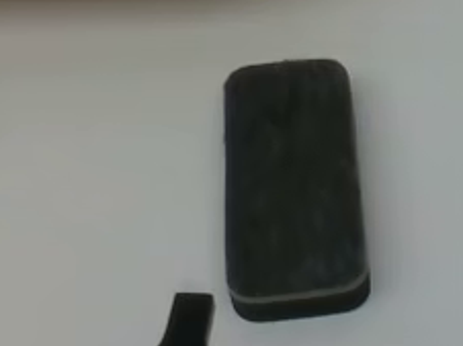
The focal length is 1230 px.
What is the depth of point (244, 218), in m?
0.44
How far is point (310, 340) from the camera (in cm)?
42.1
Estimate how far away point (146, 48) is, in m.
0.52
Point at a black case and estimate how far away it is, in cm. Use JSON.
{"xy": [296, 240], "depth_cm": 43.2}
